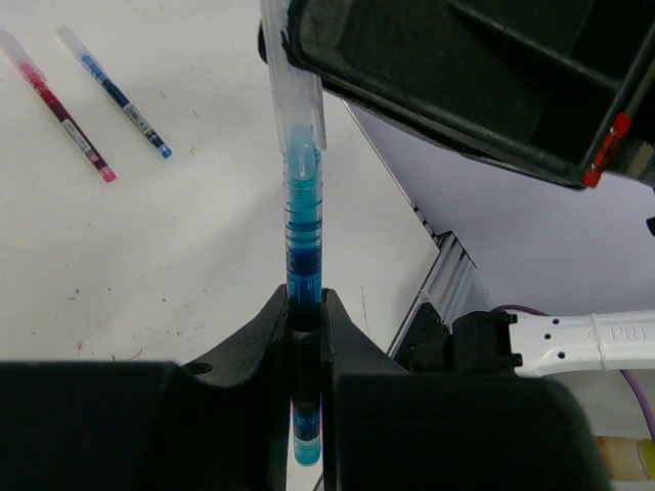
pixel (x=250, y=147) minus pixel (x=294, y=348) depth (meters) = 0.387
range to pixel (x=36, y=84) (meters) = 0.331
greater camera distance (pixel (x=295, y=106), pixel (x=608, y=316)) = pixel (x=608, y=316)
pixel (x=295, y=106) to pixel (x=36, y=84) dist (meters) = 0.356
nearest to cam (pixel (x=118, y=194)|pixel (x=325, y=217)) = pixel (x=118, y=194)
